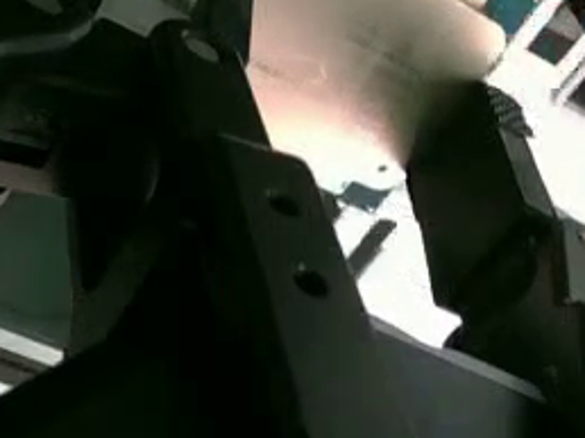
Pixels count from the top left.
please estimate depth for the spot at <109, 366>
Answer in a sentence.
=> The camera is 0.072 meters from the spot at <109, 366>.
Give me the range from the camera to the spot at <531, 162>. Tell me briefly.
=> Somewhere near 0.138 meters.
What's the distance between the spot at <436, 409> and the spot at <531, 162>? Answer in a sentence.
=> It comes to 0.064 meters.
